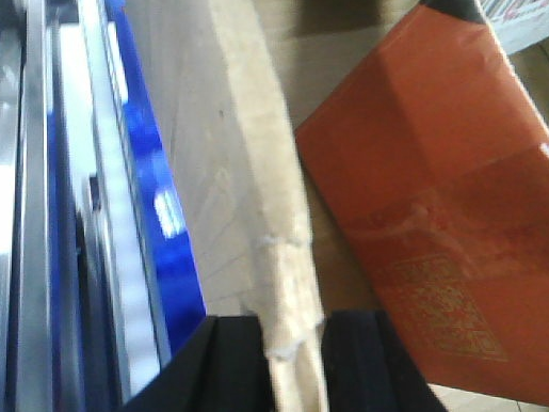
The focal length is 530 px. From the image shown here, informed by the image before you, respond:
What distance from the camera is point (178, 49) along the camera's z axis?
5.02 inches

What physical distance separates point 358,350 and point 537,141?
0.298 feet

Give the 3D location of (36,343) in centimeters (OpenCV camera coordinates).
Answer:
(-17.4, 10.0, 39.4)

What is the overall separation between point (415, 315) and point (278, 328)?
7.40 inches

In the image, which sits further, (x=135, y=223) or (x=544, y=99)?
(x=135, y=223)

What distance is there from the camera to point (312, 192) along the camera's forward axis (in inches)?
11.64

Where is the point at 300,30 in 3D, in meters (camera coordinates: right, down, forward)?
(0.015, -0.107, 0.319)

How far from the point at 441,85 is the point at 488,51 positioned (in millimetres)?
22

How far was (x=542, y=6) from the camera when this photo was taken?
282mm

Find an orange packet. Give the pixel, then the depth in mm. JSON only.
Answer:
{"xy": [458, 200], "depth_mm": 185}

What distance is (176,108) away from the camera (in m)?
0.152

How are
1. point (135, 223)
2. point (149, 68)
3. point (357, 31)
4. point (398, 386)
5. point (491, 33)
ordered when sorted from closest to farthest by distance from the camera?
point (398, 386) → point (491, 33) → point (149, 68) → point (357, 31) → point (135, 223)

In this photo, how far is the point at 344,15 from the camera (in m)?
0.331

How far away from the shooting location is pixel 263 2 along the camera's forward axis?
12.56 inches

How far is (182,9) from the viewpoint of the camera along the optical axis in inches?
4.32

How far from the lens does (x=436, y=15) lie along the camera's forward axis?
15.7 cm

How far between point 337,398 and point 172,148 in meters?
0.128

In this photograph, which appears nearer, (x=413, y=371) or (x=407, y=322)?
(x=413, y=371)
